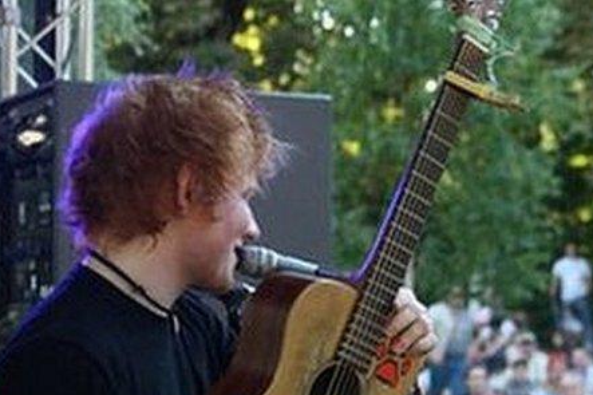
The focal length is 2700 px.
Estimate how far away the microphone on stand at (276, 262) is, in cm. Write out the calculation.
Endpoints: (237, 270), (324, 270)
True size ≈ 15.1 cm
Size in pixels = 324 − 237 = 87 px
Depth = focal length × true size / size in pixels = 2700 × 15.1 / 87 = 468.6 cm
